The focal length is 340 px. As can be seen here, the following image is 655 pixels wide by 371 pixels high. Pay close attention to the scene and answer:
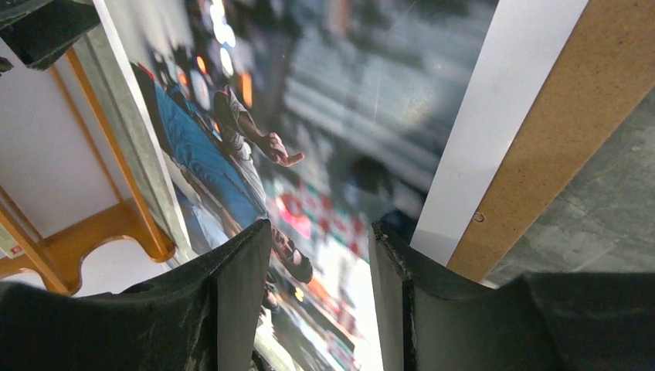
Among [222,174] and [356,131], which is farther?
[222,174]

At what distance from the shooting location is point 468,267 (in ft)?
0.411

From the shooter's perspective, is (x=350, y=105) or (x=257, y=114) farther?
(x=257, y=114)

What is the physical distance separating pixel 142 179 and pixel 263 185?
0.347 m

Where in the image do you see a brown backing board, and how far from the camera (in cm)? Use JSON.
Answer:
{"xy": [541, 147], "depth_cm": 8.7}

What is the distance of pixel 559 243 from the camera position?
10.1 cm

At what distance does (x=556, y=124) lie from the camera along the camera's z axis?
0.082 m

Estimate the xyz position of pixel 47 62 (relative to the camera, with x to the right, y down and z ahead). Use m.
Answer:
(-0.252, -0.107, 0.292)

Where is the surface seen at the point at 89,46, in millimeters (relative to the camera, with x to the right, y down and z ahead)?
(-264, -148, 358)

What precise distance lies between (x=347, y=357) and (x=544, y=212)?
19.9cm

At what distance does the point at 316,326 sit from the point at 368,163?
0.588ft

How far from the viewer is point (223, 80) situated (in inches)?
7.30

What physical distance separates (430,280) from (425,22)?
6.9cm

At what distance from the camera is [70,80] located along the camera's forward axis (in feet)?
1.569

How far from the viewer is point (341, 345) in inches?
9.76

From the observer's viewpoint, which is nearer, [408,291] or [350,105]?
[408,291]

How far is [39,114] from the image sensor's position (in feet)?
1.621

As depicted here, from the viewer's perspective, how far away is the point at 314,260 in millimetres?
212
